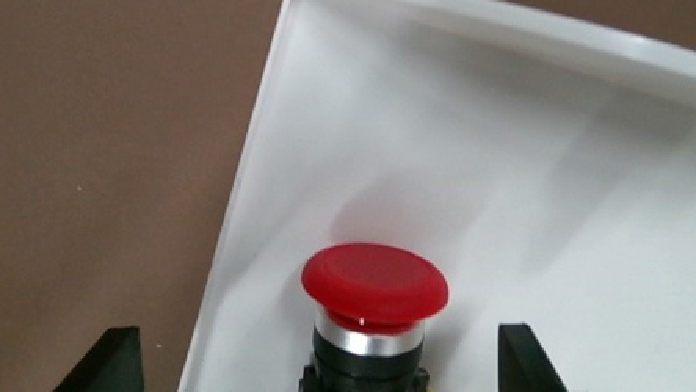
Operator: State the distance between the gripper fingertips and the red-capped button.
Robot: 2.0 cm.
